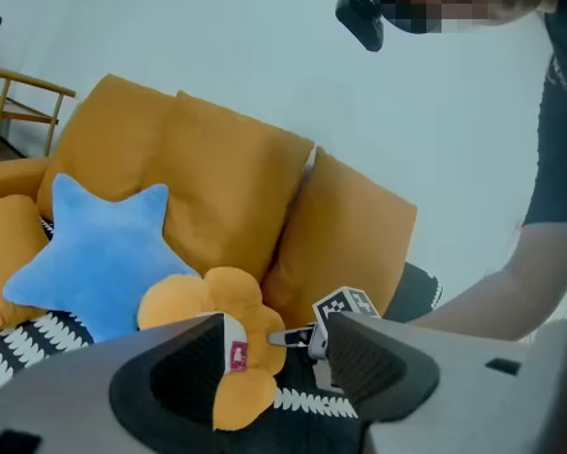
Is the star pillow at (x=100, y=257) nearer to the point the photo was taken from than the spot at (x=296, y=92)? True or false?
true
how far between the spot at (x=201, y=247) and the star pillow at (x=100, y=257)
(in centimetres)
around 20.5 centimetres
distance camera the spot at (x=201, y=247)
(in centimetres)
around 40.3 centimetres
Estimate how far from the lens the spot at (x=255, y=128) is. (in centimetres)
around 44.3 centimetres
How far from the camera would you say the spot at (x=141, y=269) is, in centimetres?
around 26.6 centimetres
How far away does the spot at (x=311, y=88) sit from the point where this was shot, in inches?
around 19.5 inches
